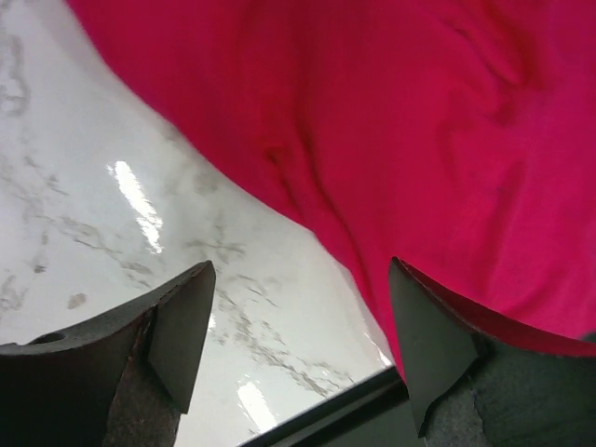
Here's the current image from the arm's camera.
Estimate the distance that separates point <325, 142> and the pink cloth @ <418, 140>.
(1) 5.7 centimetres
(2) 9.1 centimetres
1
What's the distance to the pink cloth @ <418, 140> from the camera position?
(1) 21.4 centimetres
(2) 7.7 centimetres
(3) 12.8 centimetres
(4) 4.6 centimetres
1
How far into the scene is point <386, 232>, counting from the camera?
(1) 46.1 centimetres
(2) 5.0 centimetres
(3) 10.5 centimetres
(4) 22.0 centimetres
4
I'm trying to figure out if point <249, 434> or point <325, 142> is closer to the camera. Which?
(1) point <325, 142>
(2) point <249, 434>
1
